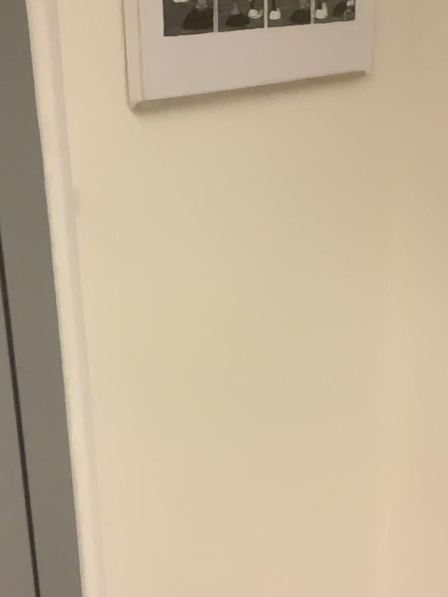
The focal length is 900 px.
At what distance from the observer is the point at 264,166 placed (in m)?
0.70

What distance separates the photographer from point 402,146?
76 centimetres

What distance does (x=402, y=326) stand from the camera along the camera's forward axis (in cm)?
81

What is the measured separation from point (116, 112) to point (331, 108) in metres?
0.20

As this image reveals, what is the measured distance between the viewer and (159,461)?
720 millimetres

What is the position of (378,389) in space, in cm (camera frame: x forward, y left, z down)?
(85, -14, 8)

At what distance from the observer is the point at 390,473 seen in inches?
34.2

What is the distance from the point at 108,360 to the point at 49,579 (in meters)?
0.20

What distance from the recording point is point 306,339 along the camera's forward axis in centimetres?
78

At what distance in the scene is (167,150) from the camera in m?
0.64

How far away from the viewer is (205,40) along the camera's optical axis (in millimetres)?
630

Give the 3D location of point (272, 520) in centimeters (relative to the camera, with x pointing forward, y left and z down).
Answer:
(82, -4, 20)

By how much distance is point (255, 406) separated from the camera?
765 mm

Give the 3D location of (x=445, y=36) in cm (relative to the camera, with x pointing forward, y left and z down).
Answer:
(69, -17, -20)
